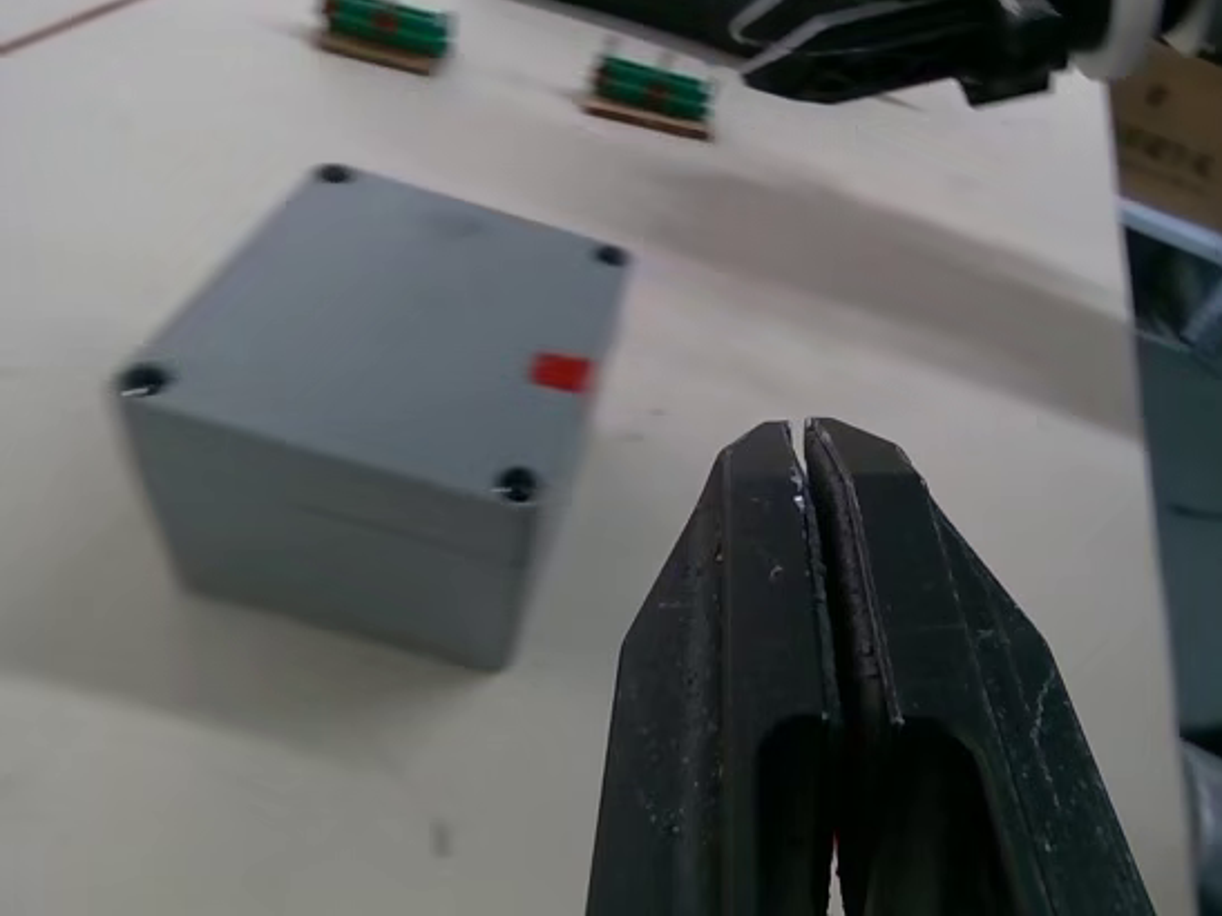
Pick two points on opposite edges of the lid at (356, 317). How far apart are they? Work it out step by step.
Real size ≈ 7.1 cm
Edge pixels: (214, 280), (594, 381)
Apparent size = √((594 − 214)² + (381 − 280)²) = 393 px
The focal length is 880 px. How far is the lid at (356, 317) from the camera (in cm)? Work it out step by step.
Depth = focal length × real size ÷ apparent size = 880 × 7.1 ÷ 393 = 15.9 cm
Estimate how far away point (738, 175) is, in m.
0.335
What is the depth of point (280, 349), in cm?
15.0
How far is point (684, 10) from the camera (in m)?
0.389
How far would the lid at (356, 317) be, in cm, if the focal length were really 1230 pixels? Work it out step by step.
Depth = focal length × real size ÷ apparent size = 1230 × 7.1 ÷ 393 = 22.2 cm
